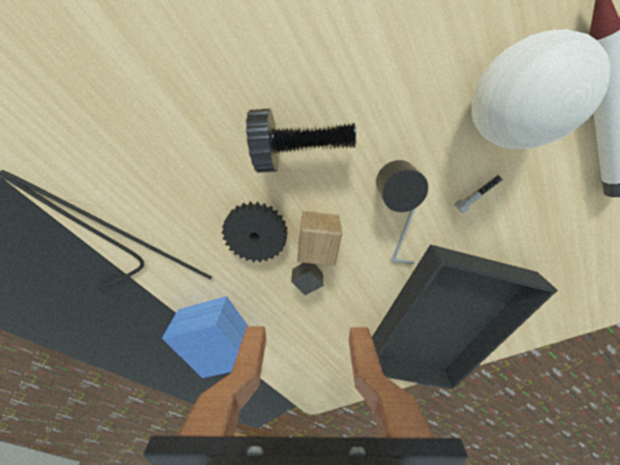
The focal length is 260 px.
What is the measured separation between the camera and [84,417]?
1.69 metres

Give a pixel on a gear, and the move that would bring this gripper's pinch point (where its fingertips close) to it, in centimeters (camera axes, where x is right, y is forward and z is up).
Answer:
(260, 224), offset (-3.8, 6.7, 6.1)

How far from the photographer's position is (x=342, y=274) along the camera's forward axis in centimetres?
24.9

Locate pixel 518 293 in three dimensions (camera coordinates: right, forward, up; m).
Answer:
(0.202, 0.255, -0.059)

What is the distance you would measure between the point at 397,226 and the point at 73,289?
32.0 centimetres

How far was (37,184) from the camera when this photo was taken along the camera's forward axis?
0.20 meters

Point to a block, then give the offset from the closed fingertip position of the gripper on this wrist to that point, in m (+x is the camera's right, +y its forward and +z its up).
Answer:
(207,335), offset (-0.093, 0.101, -0.041)

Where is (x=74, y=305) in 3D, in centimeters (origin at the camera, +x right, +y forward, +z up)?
(-24.7, 27.5, -7.7)

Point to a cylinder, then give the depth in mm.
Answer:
(401,186), 178 mm

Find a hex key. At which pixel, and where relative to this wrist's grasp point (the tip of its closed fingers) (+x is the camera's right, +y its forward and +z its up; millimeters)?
(401, 240), offset (80, 85, 47)

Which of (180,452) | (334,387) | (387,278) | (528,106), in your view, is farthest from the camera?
(334,387)

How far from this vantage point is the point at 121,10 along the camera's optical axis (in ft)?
0.49

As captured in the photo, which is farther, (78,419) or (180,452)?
(78,419)

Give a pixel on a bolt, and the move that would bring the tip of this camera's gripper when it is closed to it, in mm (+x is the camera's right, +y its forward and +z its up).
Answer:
[289,139], offset (-11, 20, 111)

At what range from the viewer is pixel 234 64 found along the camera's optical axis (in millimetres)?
162

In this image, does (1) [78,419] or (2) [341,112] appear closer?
(2) [341,112]

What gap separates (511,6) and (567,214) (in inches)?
6.41

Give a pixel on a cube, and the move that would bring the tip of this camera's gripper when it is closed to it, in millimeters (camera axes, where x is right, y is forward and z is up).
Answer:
[319, 238], offset (8, 52, 50)

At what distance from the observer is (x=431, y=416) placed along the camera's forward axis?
1.64 metres

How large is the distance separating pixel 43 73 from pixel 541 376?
2064 mm

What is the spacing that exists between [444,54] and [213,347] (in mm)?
292

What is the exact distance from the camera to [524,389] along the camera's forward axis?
4.838 feet

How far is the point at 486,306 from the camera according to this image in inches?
10.47
